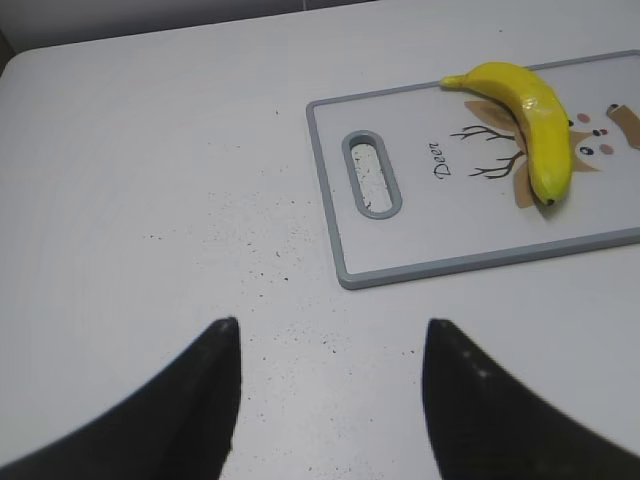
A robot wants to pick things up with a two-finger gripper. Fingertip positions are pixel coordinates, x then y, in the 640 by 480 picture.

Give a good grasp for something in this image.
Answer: [[497, 137], [571, 117]]

